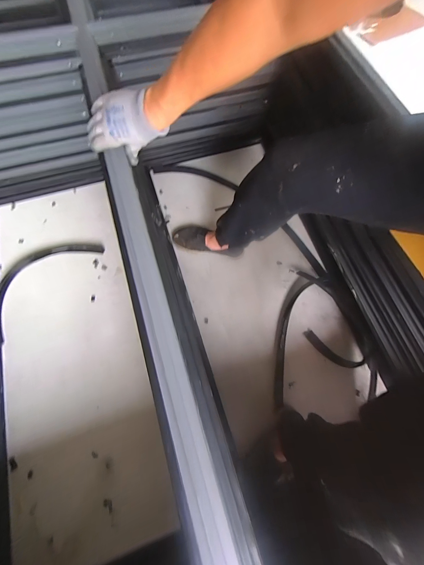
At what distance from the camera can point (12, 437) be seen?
27.73 inches

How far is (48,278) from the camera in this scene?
83.0 cm

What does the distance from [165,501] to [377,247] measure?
841mm

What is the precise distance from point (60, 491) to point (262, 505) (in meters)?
0.517

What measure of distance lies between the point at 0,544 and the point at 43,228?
0.889m

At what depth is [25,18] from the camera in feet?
3.712

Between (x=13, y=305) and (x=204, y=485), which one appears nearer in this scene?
(x=204, y=485)

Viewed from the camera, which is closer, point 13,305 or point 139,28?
point 139,28

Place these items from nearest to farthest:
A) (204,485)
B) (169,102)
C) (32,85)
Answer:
1. (169,102)
2. (204,485)
3. (32,85)

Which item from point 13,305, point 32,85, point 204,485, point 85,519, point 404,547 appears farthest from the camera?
point 13,305

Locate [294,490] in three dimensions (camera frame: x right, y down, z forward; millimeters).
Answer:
(204, 504, 633)

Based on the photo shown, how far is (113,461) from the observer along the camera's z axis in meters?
0.707

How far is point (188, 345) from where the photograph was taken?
75.3 centimetres

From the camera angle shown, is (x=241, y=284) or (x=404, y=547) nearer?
(x=404, y=547)

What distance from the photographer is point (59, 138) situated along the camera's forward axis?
719 mm

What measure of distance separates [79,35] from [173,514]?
46.61 inches

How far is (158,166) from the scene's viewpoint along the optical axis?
3.226 ft

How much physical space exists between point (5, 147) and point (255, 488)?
45.84 inches

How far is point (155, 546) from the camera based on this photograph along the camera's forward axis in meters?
0.655

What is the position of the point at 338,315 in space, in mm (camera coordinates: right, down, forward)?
(434, 109, 834)

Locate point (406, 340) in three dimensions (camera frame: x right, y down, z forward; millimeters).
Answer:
(456, 133, 570)

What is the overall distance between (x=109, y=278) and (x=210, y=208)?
0.450 meters

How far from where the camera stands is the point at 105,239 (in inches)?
34.85
